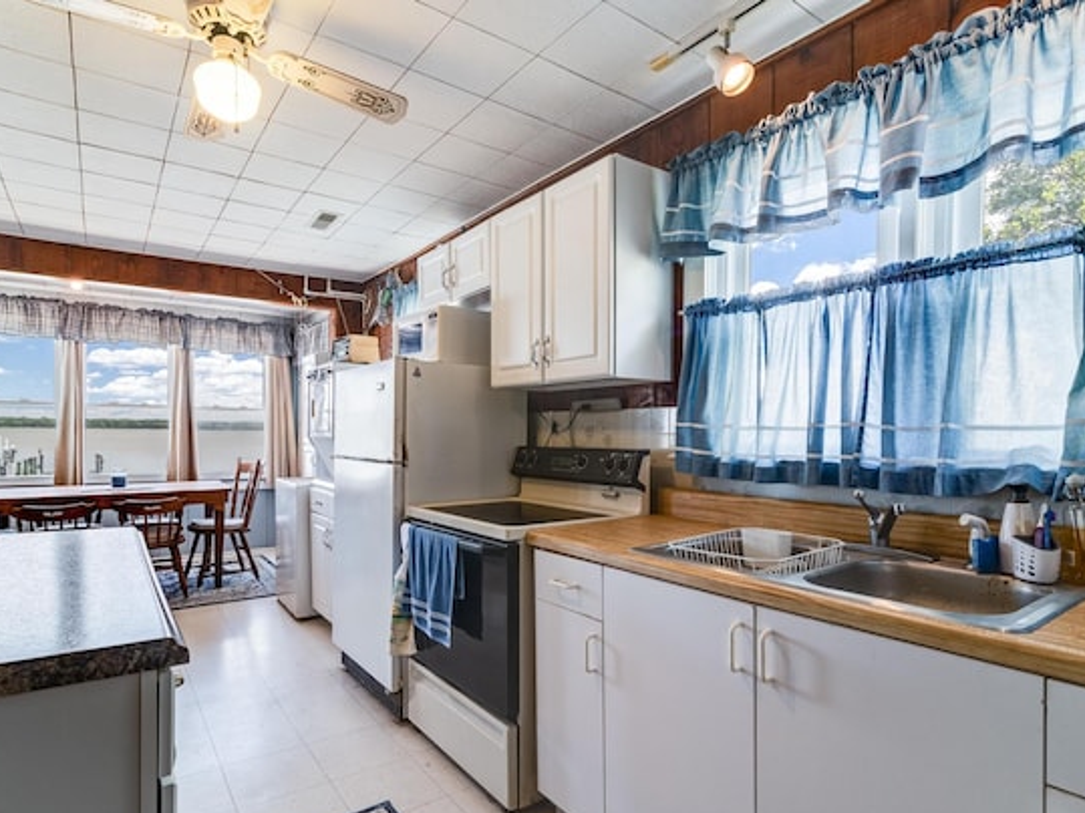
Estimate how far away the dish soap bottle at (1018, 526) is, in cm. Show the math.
Edges: (1026, 484), (1005, 574)
Real span ≈ 20.8 cm
Apparent span = sqrt((1026 - 1005)^2 + (574 - 484)^2) = 92 px
Focal length ≈ 580 px
Distance from the camera = focal length * real span / apparent span = 580 * 20.8 / 92 = 131.1 cm
